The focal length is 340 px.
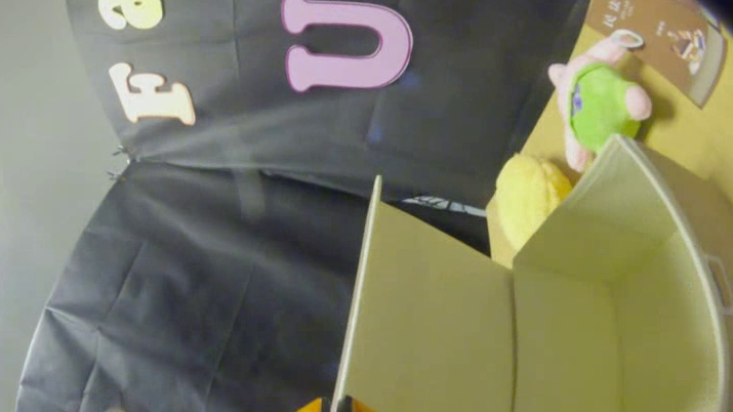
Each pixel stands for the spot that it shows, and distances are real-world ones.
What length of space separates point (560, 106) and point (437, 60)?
0.403 metres

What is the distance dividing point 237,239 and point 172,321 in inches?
13.92

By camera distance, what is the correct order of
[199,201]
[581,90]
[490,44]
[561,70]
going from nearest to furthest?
[581,90]
[561,70]
[490,44]
[199,201]

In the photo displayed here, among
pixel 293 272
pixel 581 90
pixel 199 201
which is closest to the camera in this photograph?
pixel 581 90

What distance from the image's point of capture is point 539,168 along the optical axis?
0.486 metres

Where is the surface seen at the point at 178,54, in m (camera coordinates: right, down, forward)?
(-0.524, -0.553, 0.792)

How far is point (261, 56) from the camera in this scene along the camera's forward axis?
0.790 meters

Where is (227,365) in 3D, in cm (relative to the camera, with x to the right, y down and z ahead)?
(-37.0, 47.1, 73.6)

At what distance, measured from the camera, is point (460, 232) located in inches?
41.82

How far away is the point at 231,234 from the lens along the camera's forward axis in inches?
39.47

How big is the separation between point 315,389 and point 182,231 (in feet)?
2.349

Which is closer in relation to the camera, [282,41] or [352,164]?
[282,41]

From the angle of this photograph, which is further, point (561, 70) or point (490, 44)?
point (490, 44)

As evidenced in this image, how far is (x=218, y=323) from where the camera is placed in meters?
0.812

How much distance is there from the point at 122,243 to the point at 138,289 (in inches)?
9.18

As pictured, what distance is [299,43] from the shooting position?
74.5 centimetres

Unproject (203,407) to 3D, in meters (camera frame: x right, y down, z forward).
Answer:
(-0.425, 0.582, 0.645)

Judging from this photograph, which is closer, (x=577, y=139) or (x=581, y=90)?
(x=581, y=90)

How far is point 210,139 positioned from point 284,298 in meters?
0.679

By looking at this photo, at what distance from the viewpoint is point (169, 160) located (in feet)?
3.903

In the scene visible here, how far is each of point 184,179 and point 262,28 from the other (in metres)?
0.722

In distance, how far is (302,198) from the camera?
1.104 m

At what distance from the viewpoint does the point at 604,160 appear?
209 millimetres
